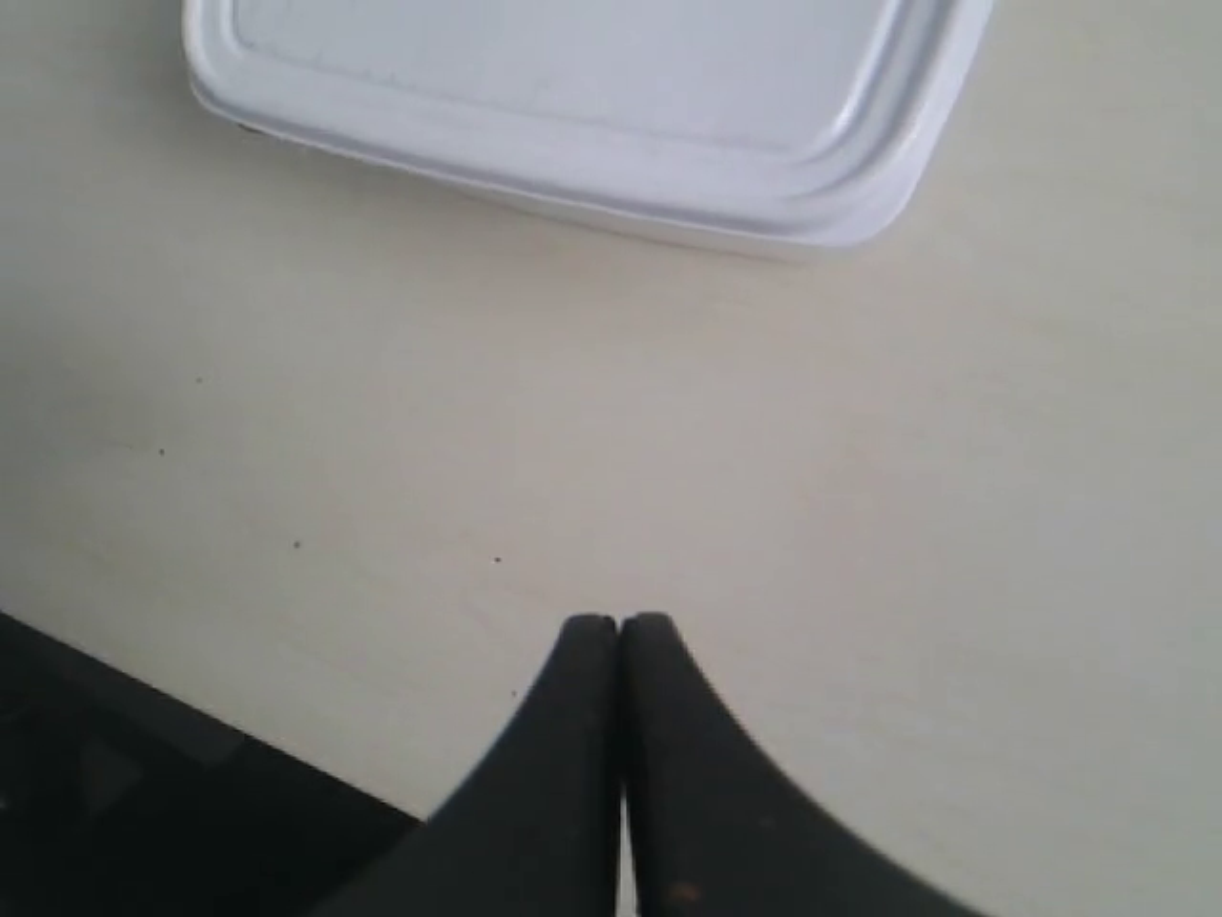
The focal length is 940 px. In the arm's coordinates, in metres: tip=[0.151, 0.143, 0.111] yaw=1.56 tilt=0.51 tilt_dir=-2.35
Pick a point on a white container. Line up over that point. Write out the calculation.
White container: at (757, 125)
Spot straight below the gripper: (793, 552)
Error right in the picture ≈ -0.001 m
Error up in the picture ≈ 0.093 m
Picture right, in the arm's axes = (cos(yaw), sin(yaw)) = (cos(1.56), sin(1.56)) = (0.011, 1.000)
Picture up, in the arm's axes = (-sin(yaw), cos(yaw)) = (-1.000, 0.011)
Move = error right × picture right + error up × picture up = -0.001 × (0.011, 1.000) + 0.093 × (-1.000, 0.011) = (-0.093, 0.000) m
Goal = tip + move = (0.151, 0.143) + (-0.093, 0.000) = (0.058, 0.143) m
Length of the move = √((-0.093)² + 0.000²) = 0.093 m
Lined up before moving (within 0.02 m)? 0.093 ≥ 0.02, so no
